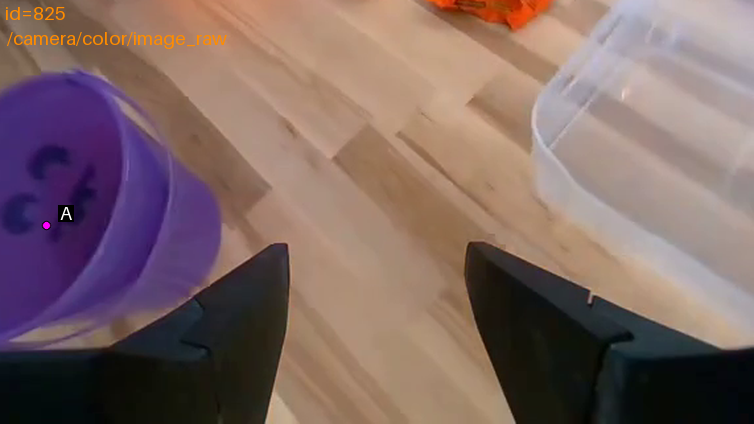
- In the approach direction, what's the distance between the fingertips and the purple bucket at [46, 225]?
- 7.1 in
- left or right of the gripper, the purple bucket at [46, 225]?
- Left
